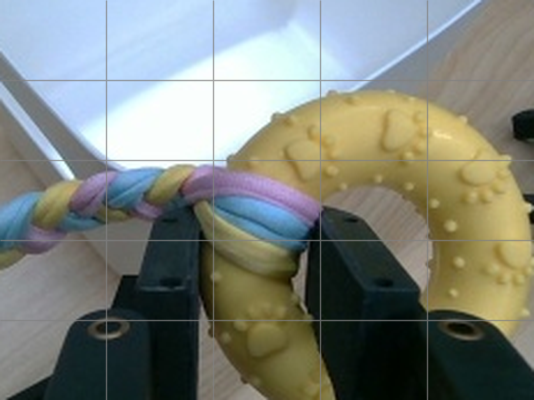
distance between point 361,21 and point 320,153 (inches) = 12.6
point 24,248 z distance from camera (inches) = 3.3
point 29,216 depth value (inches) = 3.2
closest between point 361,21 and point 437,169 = point 437,169
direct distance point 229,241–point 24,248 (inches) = 1.4
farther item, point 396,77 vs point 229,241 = point 396,77
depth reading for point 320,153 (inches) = 3.4
